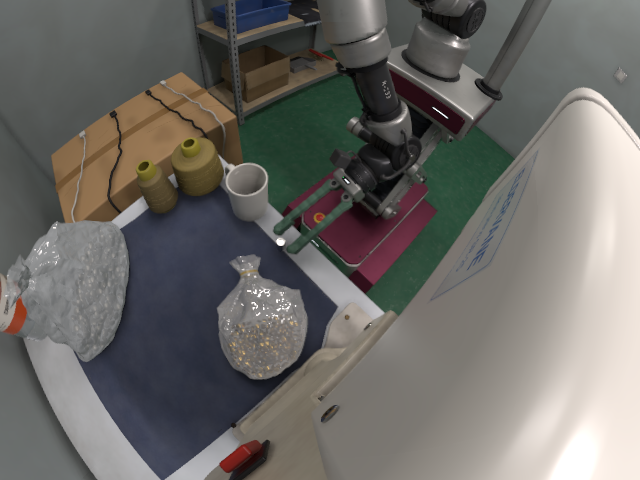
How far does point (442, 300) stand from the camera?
4.01 inches

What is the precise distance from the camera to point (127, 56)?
42.49 inches

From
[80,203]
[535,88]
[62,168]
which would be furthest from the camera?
[535,88]

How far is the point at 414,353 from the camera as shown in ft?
0.26

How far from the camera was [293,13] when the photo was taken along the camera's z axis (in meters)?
1.39

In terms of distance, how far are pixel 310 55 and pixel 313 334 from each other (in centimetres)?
235.8

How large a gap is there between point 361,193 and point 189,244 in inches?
13.94

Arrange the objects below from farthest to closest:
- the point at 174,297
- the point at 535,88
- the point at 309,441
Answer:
the point at 535,88 → the point at 174,297 → the point at 309,441

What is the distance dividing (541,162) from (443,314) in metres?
0.09

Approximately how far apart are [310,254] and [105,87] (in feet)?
5.37

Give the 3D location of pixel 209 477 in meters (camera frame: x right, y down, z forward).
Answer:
(-0.090, 0.194, 0.156)

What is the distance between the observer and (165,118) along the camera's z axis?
0.87 meters

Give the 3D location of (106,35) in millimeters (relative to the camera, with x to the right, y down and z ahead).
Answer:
(-1138, -1090, 878)

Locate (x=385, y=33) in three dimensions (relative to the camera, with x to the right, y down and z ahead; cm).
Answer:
(8.3, -26.1, 27.8)

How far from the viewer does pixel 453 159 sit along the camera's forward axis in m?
1.82

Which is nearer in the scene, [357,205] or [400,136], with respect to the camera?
[400,136]

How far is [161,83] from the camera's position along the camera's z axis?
3.108 ft

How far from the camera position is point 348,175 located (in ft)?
1.53

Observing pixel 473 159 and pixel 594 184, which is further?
pixel 473 159

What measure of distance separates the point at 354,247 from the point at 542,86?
1957 millimetres

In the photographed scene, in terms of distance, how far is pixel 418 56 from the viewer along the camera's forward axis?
0.54 metres

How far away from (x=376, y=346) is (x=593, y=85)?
2388 mm

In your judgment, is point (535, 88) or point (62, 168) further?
point (535, 88)
